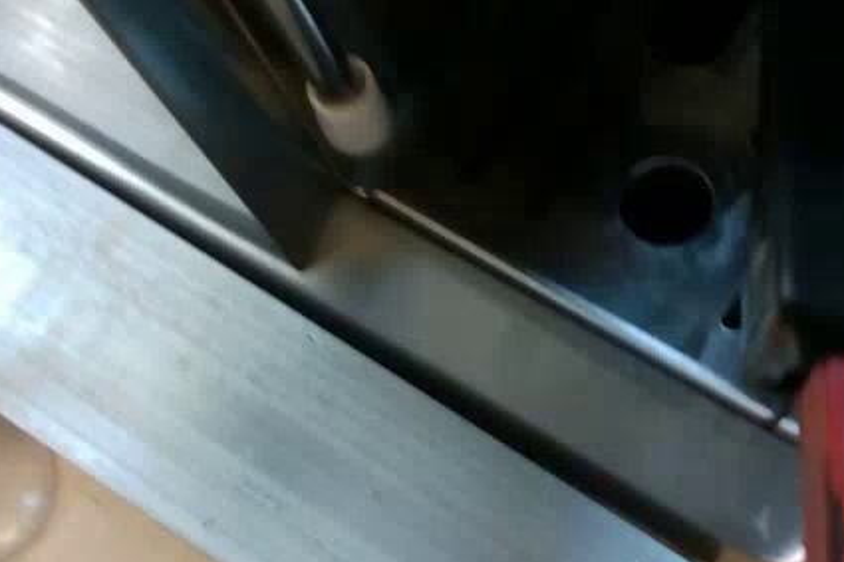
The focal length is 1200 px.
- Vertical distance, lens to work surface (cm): 28.0
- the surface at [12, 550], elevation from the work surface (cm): 0.0
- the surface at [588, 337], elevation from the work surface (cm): 5.5
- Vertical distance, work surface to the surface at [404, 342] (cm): 5.0
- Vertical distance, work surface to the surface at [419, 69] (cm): 6.3
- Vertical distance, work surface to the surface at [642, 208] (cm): 5.5
